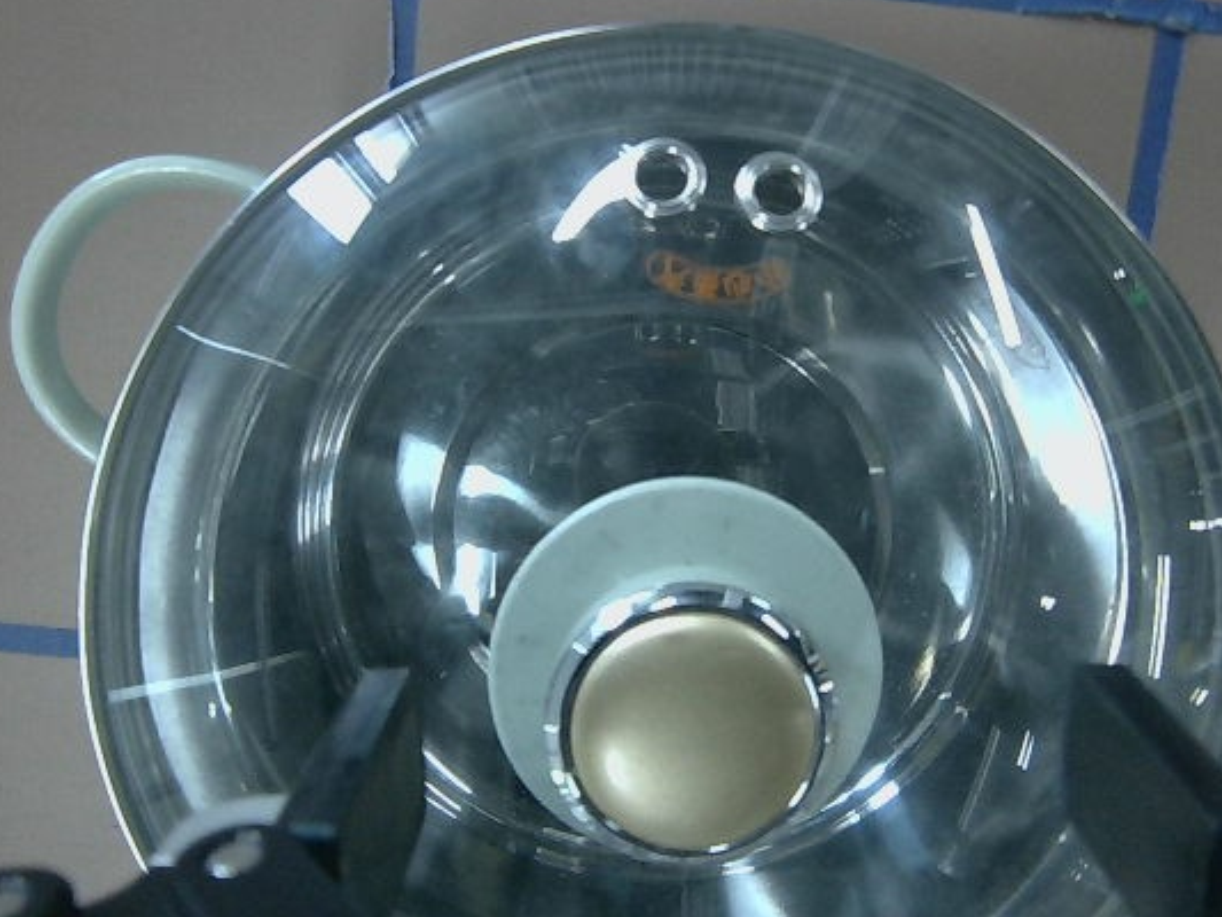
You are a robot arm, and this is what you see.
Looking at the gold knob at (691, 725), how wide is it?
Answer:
The gold knob at (691, 725) measures 3.6 cm across.
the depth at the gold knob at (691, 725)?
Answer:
The range from the camera to the gold knob at (691, 725) is 14.7 cm.
